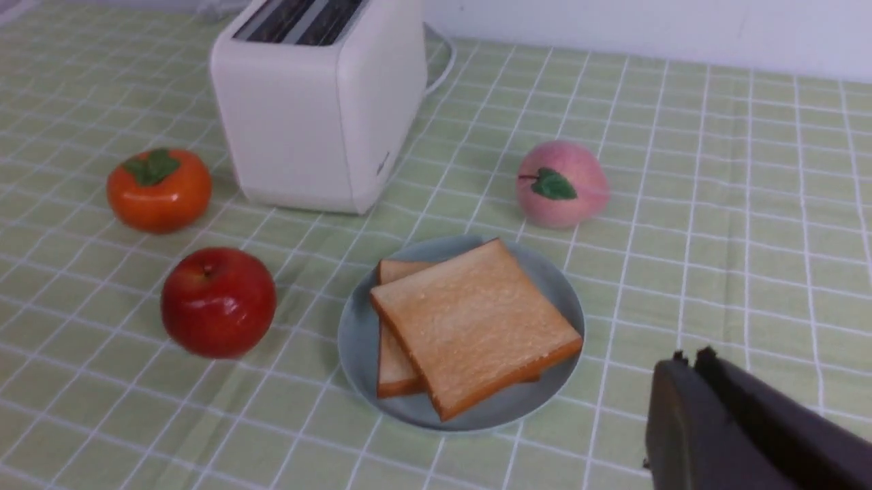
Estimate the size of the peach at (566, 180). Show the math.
Actual size ~ 7.6 cm
Opposite edges: (519, 203), (599, 164)
Size in pixels = sqrt((599 - 519)**2 + (203 - 164)**2) = 89 px
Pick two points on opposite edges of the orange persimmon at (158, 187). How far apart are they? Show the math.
Actual size ~ 8.1 cm
Opposite edges: (145, 151), (174, 230)
Size in pixels = sqrt((174 - 145)**2 + (230 - 151)**2) = 84 px
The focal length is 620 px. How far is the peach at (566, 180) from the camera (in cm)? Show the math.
Depth = focal length * actual size / size in pixels = 620 * 7.6 / 89 = 52.9 cm
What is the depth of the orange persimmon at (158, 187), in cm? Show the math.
Depth = focal length * actual size / size in pixels = 620 * 8.1 / 84 = 59.8 cm
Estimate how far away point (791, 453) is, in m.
0.082
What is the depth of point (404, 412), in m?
0.434
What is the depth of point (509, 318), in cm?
45.0
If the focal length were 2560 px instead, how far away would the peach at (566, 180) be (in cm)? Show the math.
Depth = focal length * actual size / size in pixels = 2560 * 7.6 / 89 = 218.6 cm
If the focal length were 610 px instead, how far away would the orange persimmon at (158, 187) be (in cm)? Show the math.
Depth = focal length * actual size / size in pixels = 610 * 8.1 / 84 = 58.8 cm
